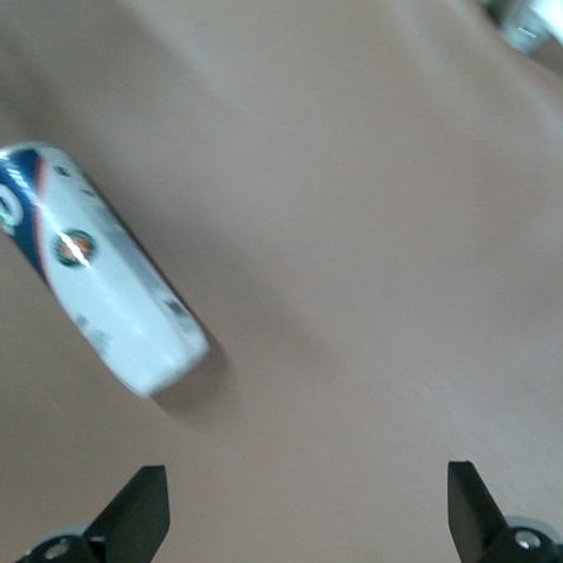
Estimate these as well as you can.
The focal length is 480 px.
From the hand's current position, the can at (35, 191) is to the left.
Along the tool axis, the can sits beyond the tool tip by 20 centimetres.
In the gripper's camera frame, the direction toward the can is up.
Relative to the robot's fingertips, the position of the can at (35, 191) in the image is higher.
